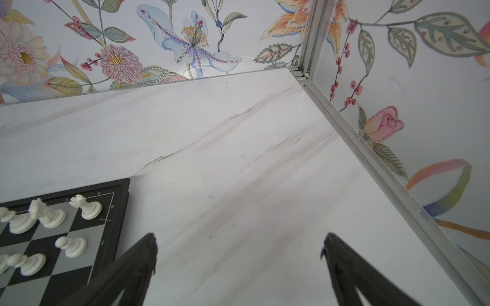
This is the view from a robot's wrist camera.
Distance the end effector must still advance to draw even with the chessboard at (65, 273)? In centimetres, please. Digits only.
3.0
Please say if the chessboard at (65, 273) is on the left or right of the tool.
left
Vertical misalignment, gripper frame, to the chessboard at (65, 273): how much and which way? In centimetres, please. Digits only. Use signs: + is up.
-8.1
